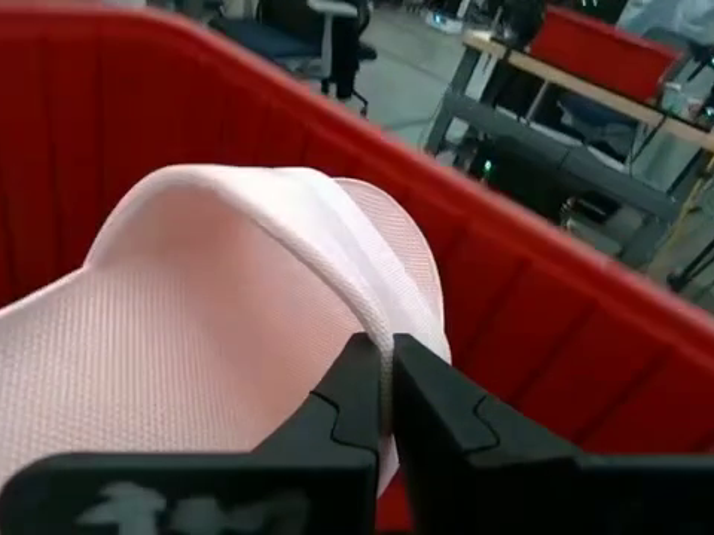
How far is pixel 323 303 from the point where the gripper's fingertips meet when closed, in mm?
32

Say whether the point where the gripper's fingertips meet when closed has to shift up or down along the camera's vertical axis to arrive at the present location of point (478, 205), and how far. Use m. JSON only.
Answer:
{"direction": "up", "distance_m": 0.047}

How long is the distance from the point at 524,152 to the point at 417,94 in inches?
64.73

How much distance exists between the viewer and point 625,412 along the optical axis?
0.216 meters

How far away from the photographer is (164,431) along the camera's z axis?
0.121 meters

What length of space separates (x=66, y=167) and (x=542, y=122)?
2429mm

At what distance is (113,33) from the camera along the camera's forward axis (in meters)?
0.262

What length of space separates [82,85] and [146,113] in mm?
40

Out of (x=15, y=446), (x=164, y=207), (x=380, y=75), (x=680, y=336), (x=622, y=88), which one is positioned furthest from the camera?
(x=380, y=75)

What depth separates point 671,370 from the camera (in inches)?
7.90

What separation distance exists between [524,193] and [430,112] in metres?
1.409

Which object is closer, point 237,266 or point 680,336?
point 237,266

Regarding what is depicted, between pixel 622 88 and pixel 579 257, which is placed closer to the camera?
pixel 579 257

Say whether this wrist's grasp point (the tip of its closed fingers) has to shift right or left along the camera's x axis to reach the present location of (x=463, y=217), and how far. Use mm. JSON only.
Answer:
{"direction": "right", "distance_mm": 44}

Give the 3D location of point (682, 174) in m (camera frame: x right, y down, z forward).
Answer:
(1.385, -0.397, 2.102)

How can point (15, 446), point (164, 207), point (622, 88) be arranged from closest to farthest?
point (15, 446) → point (164, 207) → point (622, 88)

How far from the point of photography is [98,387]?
11.8 cm

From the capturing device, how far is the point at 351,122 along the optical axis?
23.9cm

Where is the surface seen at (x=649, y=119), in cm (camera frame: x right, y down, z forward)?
(116.8, -59.3, 196.7)

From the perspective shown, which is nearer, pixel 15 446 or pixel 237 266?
pixel 15 446

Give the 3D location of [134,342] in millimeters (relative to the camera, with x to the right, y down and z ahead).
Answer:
(-60, 20, 127)

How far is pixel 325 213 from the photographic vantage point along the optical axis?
0.385 feet

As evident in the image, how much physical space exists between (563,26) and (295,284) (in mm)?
2219

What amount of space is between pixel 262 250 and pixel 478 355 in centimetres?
14.9

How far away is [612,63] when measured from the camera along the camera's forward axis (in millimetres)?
1959

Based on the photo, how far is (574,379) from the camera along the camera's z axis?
224 millimetres

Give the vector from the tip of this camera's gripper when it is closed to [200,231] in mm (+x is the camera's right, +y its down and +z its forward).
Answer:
(-50, -29, 27)
